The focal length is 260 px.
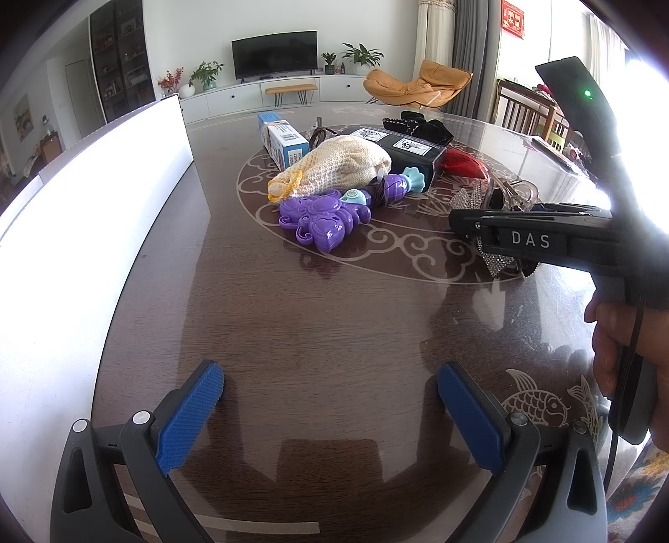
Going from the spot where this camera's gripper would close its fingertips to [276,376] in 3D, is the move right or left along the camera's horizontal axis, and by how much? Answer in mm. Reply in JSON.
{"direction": "left", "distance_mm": 24}

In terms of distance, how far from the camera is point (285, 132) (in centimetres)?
20.9

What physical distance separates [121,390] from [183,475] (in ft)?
0.207

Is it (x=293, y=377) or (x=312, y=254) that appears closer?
(x=293, y=377)

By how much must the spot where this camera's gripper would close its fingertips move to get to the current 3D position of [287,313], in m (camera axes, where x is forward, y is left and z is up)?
(0.007, 0.022, 0.022)

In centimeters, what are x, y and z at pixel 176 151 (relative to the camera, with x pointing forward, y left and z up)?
(23.2, 17.7, 16.3)

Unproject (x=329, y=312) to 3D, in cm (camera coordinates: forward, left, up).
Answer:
(13.8, -0.1, -1.2)

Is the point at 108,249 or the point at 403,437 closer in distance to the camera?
the point at 403,437

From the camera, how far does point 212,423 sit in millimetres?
100

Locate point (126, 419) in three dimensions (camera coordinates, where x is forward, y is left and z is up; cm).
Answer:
(9.5, 11.0, -7.0)

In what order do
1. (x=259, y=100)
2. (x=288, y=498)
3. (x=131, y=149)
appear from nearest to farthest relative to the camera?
(x=288, y=498), (x=131, y=149), (x=259, y=100)

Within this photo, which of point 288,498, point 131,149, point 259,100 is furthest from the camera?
point 259,100

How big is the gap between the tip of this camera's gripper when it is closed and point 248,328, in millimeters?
45

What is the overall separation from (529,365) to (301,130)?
0.393 m

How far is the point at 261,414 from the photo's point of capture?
104mm

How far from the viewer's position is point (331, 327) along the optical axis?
5.20 inches

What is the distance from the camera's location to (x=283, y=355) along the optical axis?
0.123 metres

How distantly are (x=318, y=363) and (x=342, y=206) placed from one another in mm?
101

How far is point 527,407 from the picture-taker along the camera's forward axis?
0.097 meters

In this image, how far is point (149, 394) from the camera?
105mm

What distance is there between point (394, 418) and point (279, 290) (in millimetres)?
93

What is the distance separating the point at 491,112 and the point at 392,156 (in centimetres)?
256.1

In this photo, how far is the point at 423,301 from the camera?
141 mm

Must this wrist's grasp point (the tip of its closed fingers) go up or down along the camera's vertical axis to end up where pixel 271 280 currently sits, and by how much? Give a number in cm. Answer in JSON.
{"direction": "up", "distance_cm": 4.0}

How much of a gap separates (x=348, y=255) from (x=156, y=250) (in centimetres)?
15.3

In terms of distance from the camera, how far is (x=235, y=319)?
13.5 centimetres
